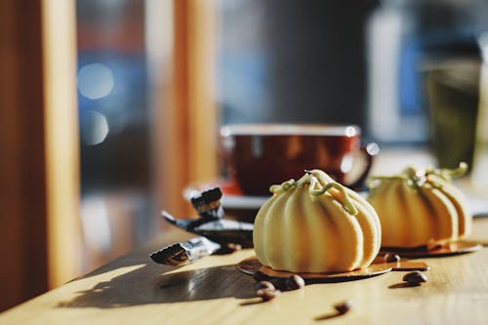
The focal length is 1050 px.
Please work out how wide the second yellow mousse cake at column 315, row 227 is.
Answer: Just about 7.4 cm.
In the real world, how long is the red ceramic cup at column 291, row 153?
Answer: I make the red ceramic cup at column 291, row 153 about 11.9 cm.
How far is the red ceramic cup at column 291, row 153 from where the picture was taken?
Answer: Roughly 80.3 cm from the viewpoint.
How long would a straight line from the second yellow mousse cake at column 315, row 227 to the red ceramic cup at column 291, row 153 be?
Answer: Somewhere around 20.1 cm.
